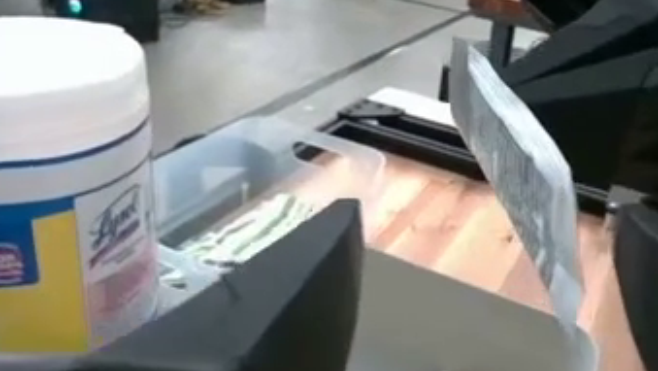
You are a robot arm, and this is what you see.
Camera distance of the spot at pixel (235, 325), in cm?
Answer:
6.8 centimetres.
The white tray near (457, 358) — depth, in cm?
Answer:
38.7 centimetres.
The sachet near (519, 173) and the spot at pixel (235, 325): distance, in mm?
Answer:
57 millimetres.
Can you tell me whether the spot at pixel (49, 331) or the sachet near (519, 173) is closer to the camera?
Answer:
The sachet near (519, 173).
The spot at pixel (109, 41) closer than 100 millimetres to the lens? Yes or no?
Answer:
No.
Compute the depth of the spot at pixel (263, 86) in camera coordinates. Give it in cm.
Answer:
315.2 centimetres.
